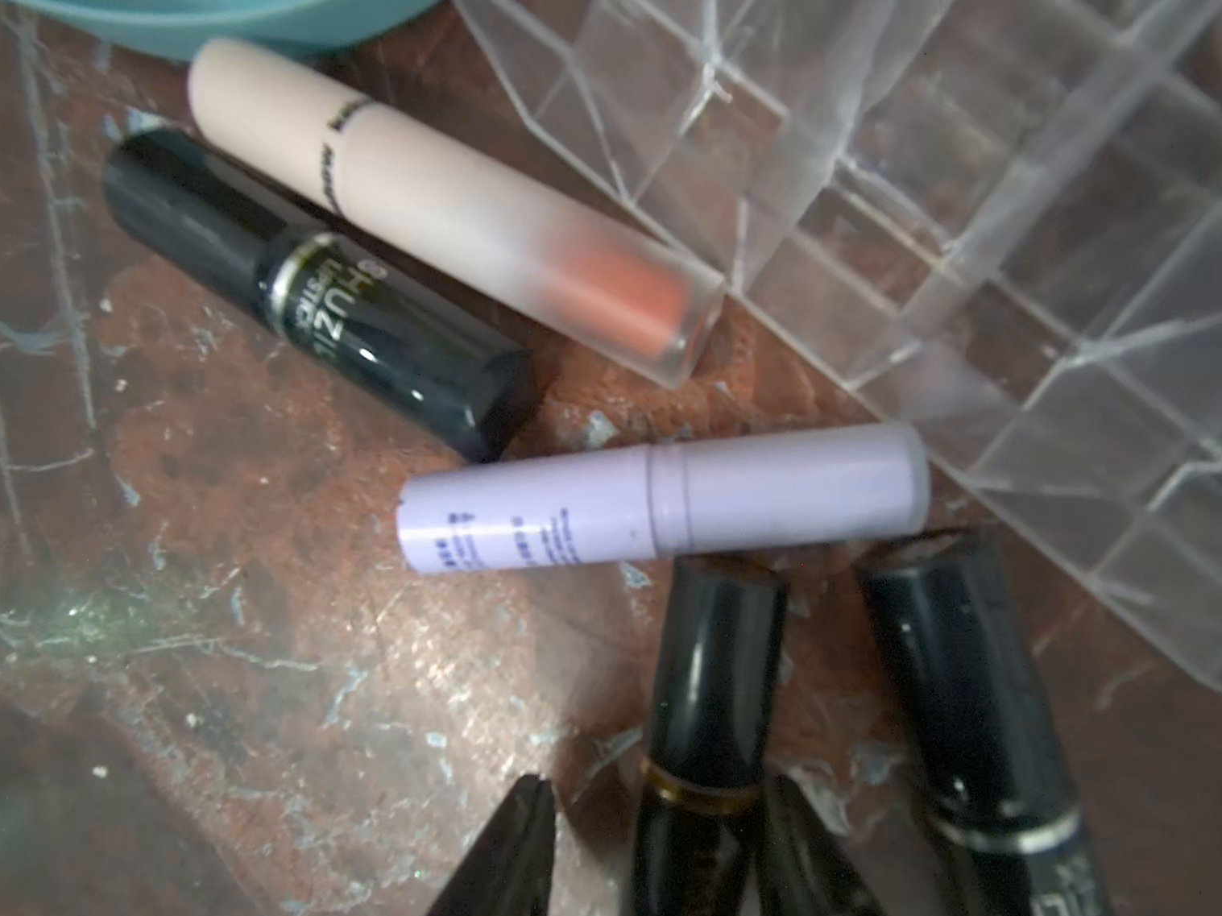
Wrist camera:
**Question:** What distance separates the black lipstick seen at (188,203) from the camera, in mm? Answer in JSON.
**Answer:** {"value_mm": 88}

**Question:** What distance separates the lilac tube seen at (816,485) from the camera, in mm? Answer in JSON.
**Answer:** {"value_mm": 81}

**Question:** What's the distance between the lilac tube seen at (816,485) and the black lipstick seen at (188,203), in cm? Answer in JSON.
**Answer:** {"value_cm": 10.9}

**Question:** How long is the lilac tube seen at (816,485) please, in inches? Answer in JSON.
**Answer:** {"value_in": 3.2}

